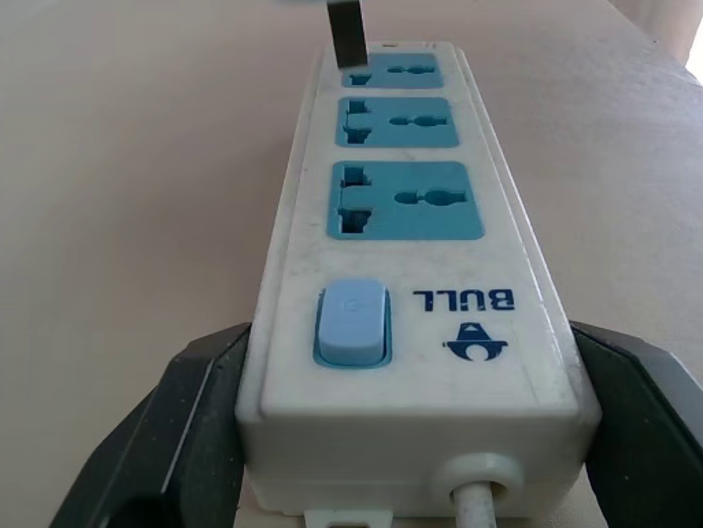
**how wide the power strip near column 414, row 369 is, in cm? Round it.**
6 cm

